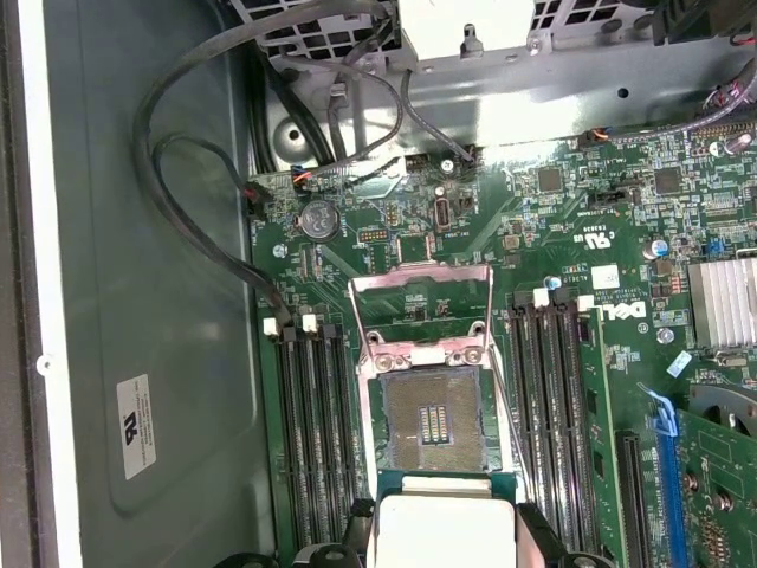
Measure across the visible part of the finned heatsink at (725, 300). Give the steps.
True size ~ 4.1 cm
Edges: (722, 261), (730, 347)
Size in pixels = sqrt((730 - 722)**2 + (347 - 261)**2) = 86 px
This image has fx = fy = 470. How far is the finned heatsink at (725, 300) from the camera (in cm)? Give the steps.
Distance = focal length * true size / size in pixels = 470 * 4.1 / 86 = 22.4 cm
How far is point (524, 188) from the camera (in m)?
0.245
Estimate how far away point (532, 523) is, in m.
0.137
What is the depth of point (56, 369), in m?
0.109
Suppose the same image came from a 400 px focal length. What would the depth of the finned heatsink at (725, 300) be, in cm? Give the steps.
Distance = focal length * true size / size in pixels = 400 * 4.1 / 86 = 19.1 cm
